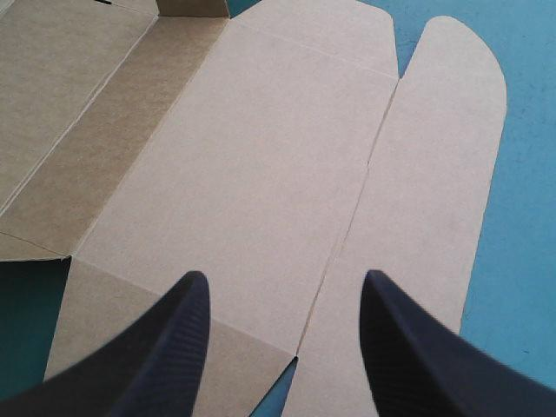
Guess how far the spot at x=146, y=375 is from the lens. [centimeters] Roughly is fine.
Somewhere near 7 centimetres.

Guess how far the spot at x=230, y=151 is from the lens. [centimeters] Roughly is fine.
Somewhere near 39 centimetres.

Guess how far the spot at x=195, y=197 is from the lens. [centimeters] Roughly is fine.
Somewhere near 36 centimetres.

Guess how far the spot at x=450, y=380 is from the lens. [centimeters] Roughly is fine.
Somewhere near 7 centimetres.

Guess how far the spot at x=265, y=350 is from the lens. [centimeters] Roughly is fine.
Somewhere near 30 centimetres.

